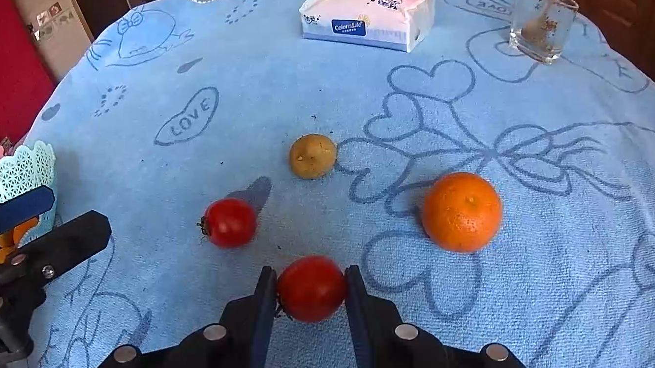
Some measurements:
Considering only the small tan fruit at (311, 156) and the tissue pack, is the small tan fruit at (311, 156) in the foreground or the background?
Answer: the foreground
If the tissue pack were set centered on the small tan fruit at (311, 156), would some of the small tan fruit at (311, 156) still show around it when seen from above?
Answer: no
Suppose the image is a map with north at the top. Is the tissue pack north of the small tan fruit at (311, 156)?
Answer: yes
